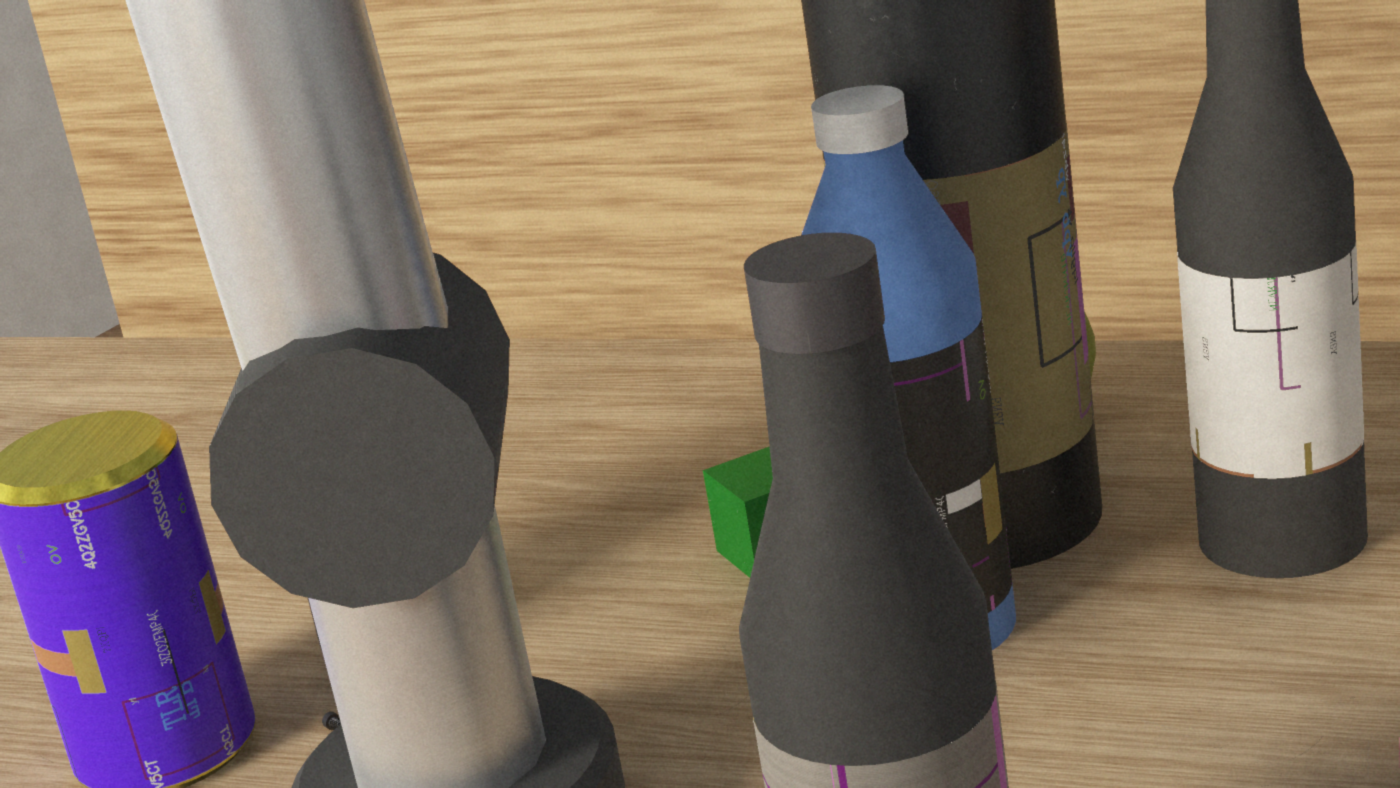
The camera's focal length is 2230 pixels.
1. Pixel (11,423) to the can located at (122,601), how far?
408mm
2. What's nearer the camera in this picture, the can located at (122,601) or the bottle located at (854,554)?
The bottle
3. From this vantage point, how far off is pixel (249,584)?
912mm
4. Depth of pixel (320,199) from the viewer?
598mm
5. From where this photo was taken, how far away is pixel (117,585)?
739mm
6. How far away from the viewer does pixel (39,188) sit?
3413mm
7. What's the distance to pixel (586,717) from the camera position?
711mm
